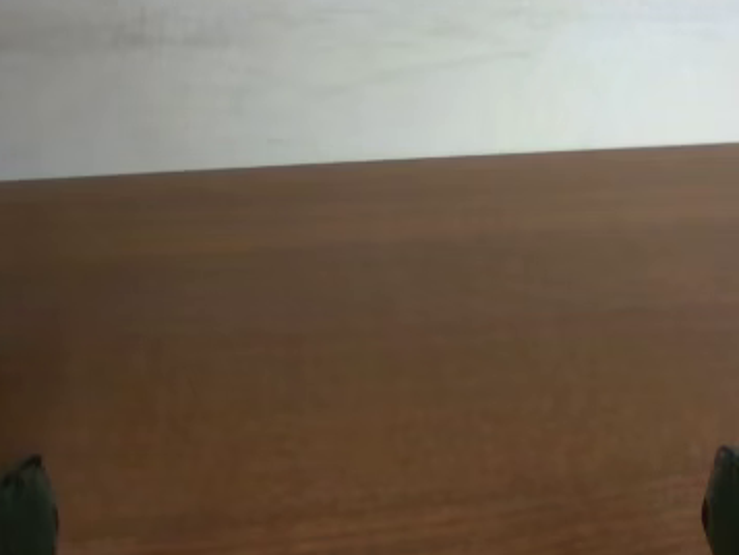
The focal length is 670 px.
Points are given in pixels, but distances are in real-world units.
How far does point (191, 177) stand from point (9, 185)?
6.51 inches

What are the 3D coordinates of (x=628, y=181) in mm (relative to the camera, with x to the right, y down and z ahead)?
(223, -83, 570)

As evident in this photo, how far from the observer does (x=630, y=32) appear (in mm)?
572

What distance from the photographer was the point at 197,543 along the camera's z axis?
28.8cm

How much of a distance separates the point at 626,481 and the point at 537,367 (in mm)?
84

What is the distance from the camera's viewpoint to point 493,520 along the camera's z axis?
291 mm

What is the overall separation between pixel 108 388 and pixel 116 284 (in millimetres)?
108

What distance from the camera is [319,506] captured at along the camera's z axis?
301 millimetres

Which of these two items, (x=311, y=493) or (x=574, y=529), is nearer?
(x=574, y=529)

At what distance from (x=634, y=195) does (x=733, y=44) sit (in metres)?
0.181

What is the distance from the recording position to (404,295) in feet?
1.434

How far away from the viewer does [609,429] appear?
0.332 metres

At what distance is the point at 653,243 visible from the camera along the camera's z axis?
48.1cm

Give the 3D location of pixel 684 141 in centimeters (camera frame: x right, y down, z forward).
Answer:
(30.2, -13.0, 62.9)

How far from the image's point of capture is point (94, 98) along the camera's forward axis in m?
0.587

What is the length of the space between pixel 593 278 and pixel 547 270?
0.030m

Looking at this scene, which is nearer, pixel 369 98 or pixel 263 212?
pixel 263 212

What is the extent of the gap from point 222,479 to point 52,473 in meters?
0.082

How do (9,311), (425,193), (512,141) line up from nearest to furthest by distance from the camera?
(9,311) → (425,193) → (512,141)

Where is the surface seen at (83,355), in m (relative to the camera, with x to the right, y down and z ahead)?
(-0.167, 0.045, 0.399)

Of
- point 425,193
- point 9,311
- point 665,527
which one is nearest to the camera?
point 665,527

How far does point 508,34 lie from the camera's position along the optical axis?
22.41 inches
